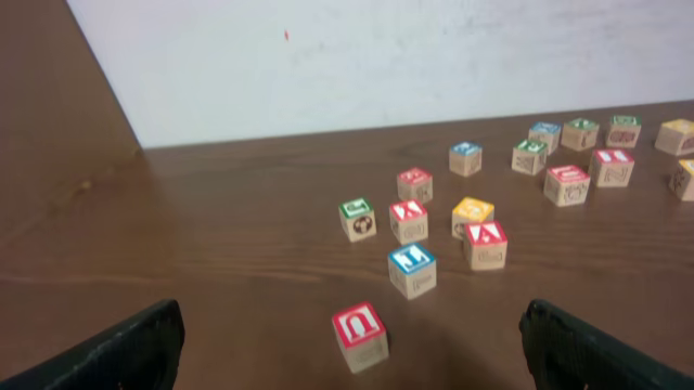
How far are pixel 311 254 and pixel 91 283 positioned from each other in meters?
0.24

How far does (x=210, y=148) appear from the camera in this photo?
0.66 m

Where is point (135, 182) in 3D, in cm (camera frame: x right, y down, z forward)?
(-35.7, -2.2, 58.2)

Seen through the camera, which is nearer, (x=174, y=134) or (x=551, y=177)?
(x=551, y=177)

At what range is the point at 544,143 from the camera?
42.0cm

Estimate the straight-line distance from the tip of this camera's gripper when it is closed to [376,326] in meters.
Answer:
0.16

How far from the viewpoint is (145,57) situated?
23.96 inches

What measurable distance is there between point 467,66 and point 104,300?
562 mm

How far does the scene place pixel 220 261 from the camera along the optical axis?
37.6 cm

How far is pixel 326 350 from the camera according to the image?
0.882 feet

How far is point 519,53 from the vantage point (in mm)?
524

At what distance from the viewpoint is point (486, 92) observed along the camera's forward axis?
0.56 metres

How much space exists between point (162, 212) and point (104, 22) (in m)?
0.36

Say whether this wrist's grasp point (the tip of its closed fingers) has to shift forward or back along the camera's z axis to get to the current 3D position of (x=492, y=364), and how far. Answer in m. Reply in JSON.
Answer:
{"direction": "forward", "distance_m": 0.145}

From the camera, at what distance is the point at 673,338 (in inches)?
9.30

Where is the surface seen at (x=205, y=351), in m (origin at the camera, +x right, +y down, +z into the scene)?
(-0.117, 0.126, 0.283)

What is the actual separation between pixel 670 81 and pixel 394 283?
0.54m

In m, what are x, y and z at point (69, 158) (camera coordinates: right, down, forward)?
(-0.461, -0.061, 0.574)

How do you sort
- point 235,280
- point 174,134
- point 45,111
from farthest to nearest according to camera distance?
1. point 174,134
2. point 45,111
3. point 235,280

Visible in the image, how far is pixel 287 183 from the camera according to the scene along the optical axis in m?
0.50

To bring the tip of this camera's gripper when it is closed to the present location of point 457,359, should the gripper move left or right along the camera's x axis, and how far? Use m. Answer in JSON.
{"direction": "right", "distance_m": 0.077}

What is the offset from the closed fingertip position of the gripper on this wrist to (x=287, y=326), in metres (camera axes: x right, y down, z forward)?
(-0.050, 0.075, 0.197)

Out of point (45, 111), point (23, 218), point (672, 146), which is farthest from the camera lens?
point (45, 111)

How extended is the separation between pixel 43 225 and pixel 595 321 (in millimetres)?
672

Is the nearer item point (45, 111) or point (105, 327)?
point (105, 327)

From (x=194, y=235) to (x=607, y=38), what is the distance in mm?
624

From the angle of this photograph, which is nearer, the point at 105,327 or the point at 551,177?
the point at 105,327
